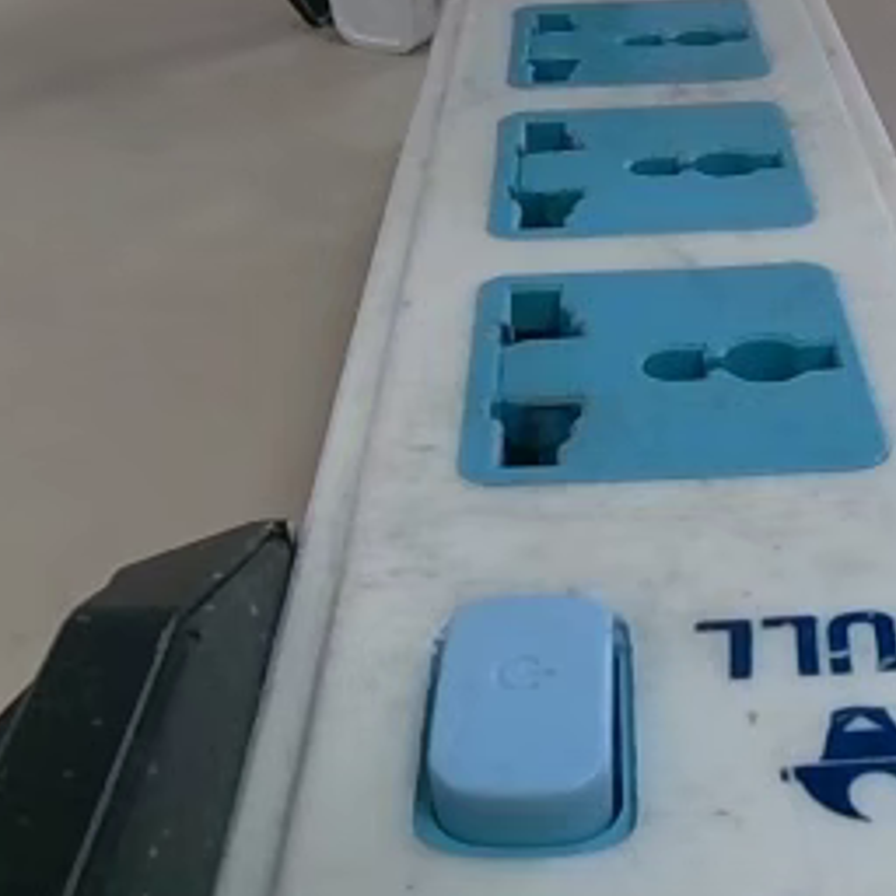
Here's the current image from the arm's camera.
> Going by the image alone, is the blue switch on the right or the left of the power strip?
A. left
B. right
A. left
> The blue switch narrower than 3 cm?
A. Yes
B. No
A. Yes
